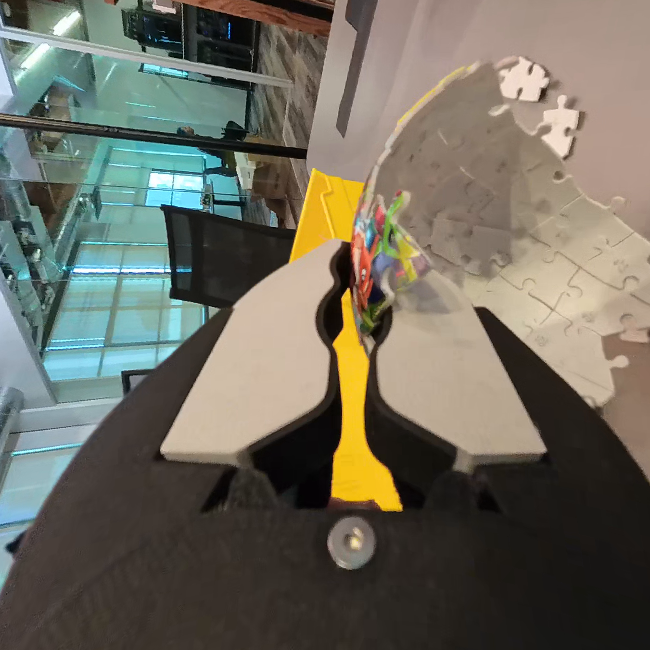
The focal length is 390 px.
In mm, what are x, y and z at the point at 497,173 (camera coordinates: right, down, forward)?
(78, -69, 159)

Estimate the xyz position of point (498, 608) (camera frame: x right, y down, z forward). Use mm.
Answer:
(20, 31, 47)

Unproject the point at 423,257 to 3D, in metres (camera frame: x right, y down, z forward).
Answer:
(0.024, -0.017, 0.089)

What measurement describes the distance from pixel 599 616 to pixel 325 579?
3.1 cm

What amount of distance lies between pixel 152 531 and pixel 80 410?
5560mm

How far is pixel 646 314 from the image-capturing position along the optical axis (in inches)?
5.87

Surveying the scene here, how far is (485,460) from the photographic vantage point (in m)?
0.064

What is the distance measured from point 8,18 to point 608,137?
5.280 metres

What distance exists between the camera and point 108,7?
14.756 feet

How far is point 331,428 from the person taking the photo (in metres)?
0.077

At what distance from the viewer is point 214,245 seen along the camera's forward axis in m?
1.229

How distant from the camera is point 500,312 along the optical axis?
18.2 cm

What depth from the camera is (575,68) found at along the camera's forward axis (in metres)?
0.185

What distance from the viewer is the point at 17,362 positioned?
4.183m

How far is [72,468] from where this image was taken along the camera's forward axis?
0.224 feet
